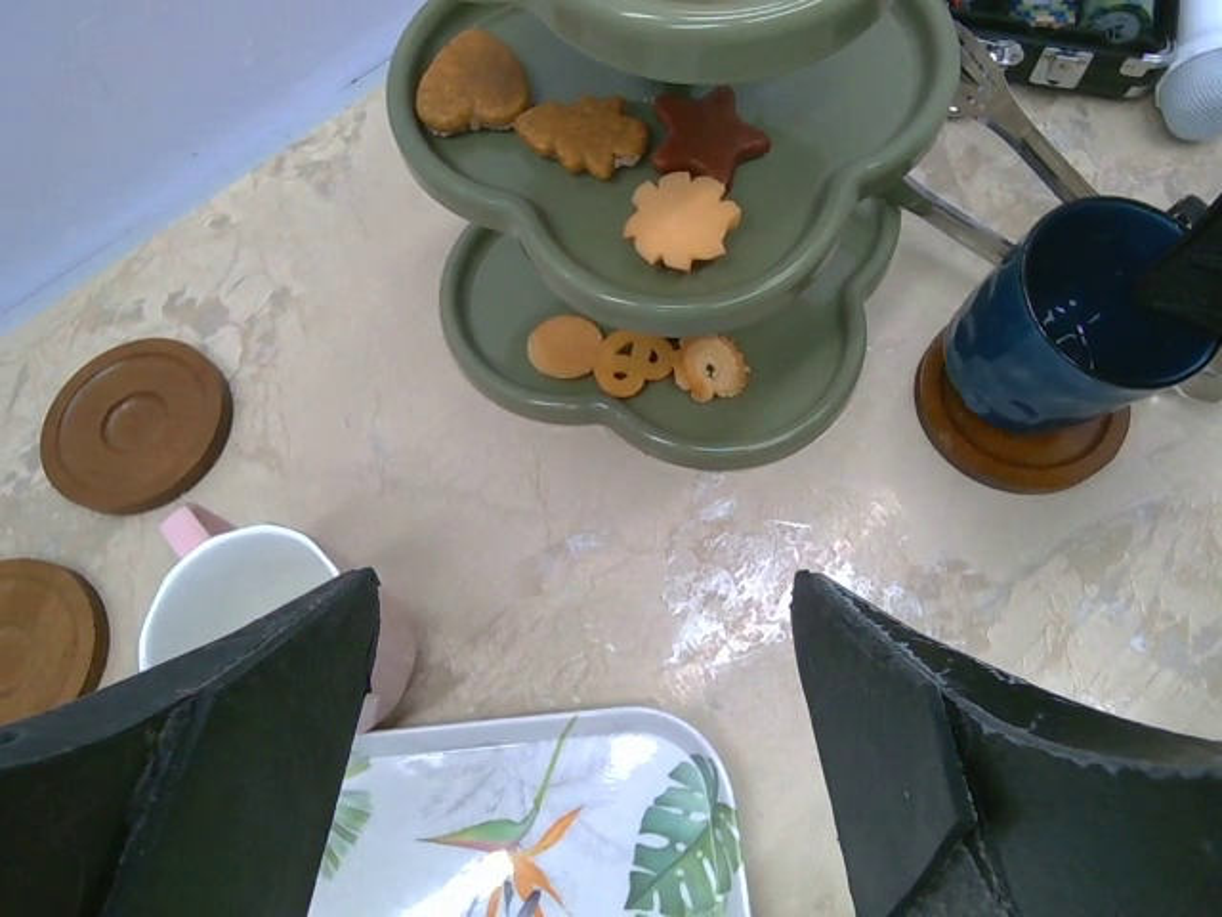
Q1. For a viewer looking at a mirror reflection of this photo, which item sits on the right-hand side, the navy cup at (1041,381) or the pinkish-white cup at (235,574)?
A1. the pinkish-white cup

Q2. If something struck the pinkish-white cup at (235,574) on its left as seen in the photo, would the pinkish-white cup at (235,574) move toward the middle or the edge of the frame?
A2. the middle

